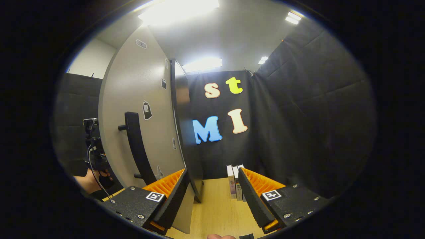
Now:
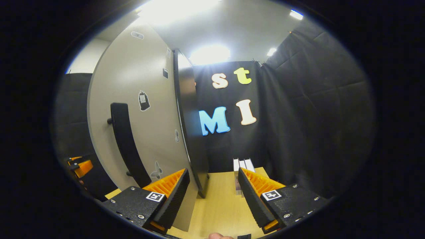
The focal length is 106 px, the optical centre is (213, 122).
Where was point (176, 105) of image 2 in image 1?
[173, 117]
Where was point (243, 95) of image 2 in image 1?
[234, 104]
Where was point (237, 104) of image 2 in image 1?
[228, 113]
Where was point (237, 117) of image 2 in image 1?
[229, 126]
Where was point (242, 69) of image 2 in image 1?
[234, 78]
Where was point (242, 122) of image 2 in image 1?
[234, 131]
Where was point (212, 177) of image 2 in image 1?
[206, 184]
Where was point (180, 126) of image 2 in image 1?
[176, 135]
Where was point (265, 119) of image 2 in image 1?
[256, 127]
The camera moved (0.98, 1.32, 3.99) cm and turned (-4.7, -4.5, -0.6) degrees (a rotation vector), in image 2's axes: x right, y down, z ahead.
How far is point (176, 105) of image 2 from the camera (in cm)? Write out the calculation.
Same point in image 1: (173, 117)
Lens distortion: small
Without the rotation = (173, 117) rotated by (4.7, 4.5, 0.6) degrees = (182, 108)
Parallax in x = 182 - 176 = 6 px, too small to triangulate
Depth by eye: about 39.3 cm
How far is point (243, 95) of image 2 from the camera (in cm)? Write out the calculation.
Same point in image 1: (234, 104)
Lens distortion: too large to triangulate
Depth by eye: about 105.4 cm
